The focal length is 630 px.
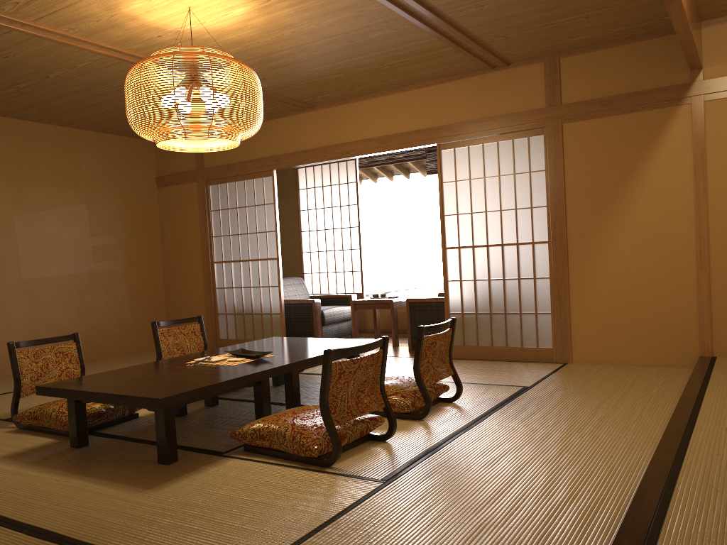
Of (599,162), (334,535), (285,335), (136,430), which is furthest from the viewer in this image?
(285,335)

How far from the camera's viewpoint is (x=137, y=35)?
164 inches

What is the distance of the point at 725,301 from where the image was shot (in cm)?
453

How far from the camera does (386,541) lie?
2093 millimetres

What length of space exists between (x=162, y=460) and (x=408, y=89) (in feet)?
13.1

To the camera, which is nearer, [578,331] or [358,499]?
[358,499]

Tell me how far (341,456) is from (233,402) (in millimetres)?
1565

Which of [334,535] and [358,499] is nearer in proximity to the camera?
[334,535]

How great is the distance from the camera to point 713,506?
2.01m

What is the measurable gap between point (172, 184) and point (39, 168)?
1.49 metres

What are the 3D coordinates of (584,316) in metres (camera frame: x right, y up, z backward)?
(1.77, -0.25, -5.05)

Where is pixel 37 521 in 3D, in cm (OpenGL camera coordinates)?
(-126, -91, -244)

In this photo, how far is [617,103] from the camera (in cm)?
481

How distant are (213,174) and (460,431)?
15.7 ft

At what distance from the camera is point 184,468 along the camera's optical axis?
298 centimetres

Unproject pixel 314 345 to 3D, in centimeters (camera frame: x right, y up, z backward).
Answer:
(-34, -42, -444)

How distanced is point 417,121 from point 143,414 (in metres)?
3.42

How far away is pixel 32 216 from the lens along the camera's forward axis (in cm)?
627

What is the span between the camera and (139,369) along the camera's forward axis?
3.78 metres

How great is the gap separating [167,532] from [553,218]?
12.8ft

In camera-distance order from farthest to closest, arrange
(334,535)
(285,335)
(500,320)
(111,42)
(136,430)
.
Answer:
(500,320) > (285,335) > (111,42) > (136,430) > (334,535)

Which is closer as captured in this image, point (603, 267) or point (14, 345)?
point (14, 345)

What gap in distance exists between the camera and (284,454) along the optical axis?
303cm
